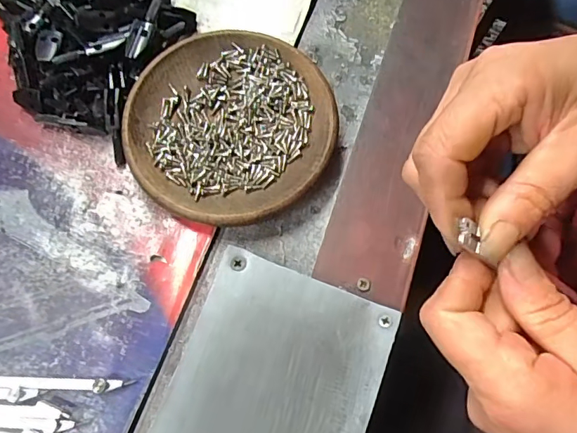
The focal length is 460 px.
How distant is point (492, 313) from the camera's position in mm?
199

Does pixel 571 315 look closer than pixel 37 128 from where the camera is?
Yes

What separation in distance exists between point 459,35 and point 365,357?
0.656 feet

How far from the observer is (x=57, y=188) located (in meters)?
0.257

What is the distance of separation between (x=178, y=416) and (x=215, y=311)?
51 mm

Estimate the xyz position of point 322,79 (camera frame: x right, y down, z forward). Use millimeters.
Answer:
(19, -77, 262)

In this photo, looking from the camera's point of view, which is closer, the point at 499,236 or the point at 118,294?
the point at 499,236

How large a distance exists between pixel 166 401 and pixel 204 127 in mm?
146

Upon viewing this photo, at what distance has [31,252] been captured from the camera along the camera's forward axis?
0.811 feet

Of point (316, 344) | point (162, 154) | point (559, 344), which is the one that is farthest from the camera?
point (162, 154)

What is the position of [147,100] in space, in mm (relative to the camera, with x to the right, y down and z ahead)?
(-80, -66, 264)

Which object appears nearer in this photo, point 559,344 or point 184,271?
point 559,344

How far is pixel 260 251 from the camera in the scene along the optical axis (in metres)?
0.251

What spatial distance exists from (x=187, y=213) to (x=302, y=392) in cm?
10.5

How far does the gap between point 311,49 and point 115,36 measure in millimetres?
116

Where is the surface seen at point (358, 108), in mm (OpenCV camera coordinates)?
(42, -64, 276)

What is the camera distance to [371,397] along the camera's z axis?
22.0cm

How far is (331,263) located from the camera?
24.7cm

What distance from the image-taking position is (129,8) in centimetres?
27.8

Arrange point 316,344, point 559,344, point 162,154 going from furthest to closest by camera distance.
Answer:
1. point 162,154
2. point 316,344
3. point 559,344

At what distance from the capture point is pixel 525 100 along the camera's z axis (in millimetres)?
173

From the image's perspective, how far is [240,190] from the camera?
25.0cm

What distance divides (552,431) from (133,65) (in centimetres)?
26.5
